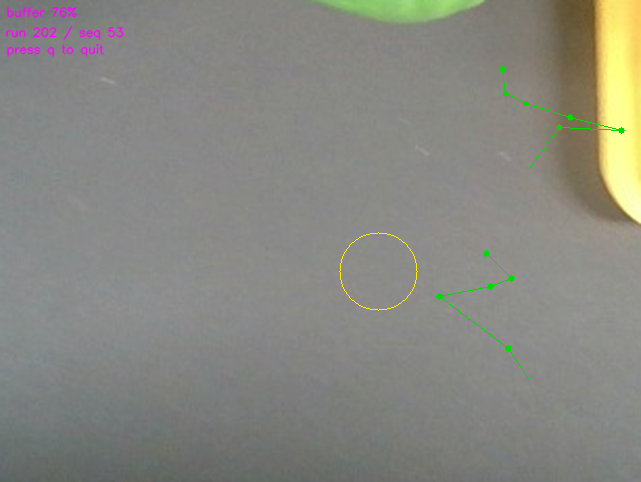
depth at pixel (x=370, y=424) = 0.414 m
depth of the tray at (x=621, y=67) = 0.389 m
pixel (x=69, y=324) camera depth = 0.417 m
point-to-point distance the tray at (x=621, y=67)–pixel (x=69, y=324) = 0.304 m
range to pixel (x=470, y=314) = 0.413 m
